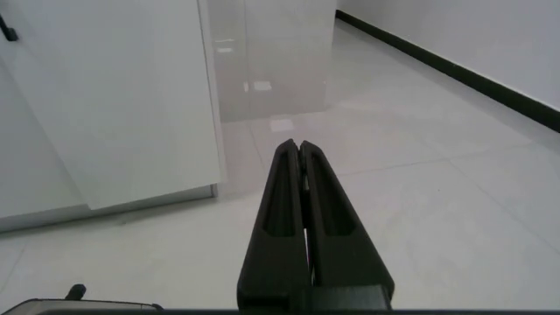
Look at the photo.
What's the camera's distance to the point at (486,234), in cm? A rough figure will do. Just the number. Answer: 84
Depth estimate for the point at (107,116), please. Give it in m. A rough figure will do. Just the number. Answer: 0.67
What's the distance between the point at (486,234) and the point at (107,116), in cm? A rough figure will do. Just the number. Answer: 107
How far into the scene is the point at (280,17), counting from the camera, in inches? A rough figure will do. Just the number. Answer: 44
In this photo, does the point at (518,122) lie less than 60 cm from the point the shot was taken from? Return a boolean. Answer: false
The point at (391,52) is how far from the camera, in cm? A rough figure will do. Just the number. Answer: 181
